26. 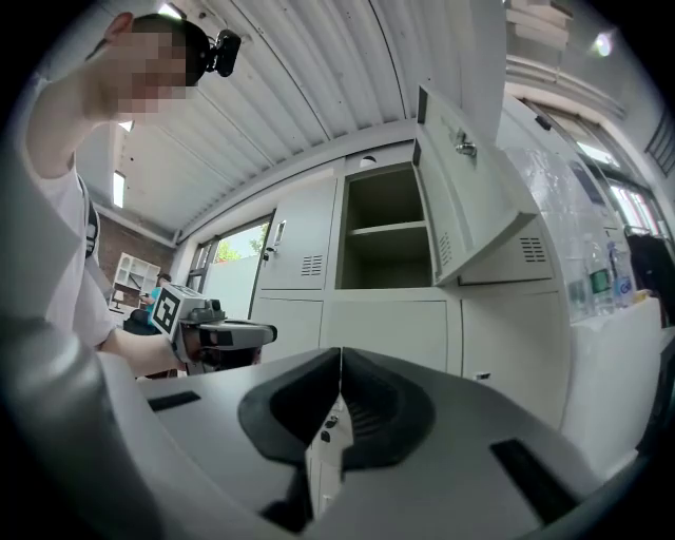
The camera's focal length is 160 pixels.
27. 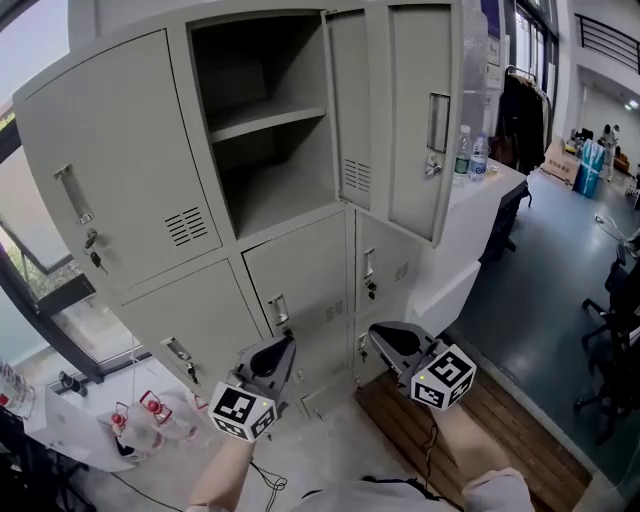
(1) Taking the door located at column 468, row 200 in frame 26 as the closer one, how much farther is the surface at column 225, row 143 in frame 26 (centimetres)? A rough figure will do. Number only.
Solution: 105
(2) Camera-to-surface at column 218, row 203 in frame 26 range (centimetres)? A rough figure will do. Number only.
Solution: 208
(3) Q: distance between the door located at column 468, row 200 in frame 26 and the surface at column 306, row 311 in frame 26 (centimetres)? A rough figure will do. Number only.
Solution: 43
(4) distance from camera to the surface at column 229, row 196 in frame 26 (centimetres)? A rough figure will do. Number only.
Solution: 193
